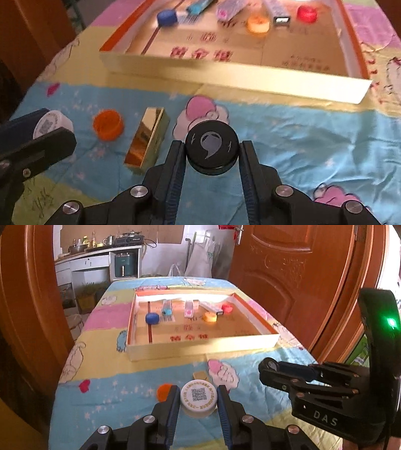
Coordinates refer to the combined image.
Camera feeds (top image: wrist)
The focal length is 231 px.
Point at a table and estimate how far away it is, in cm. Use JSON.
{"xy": [311, 142], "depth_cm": 18.2}
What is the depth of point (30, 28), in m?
0.26
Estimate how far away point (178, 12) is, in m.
0.34
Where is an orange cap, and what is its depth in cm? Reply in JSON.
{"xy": [108, 124], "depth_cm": 20.6}
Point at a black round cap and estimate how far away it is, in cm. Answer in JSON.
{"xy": [211, 148], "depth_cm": 11.7}
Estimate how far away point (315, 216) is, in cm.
6.4
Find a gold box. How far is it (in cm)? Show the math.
Position in the image: (147, 138)
Endpoints: (135, 134), (160, 146)
Apparent span = √((160 - 135)² + (146 - 134)²) = 28 px
Real span ≈ 2.4 cm
Depth = focal length · real span / apparent span = 231 · 2.4 / 28 = 19.8 cm
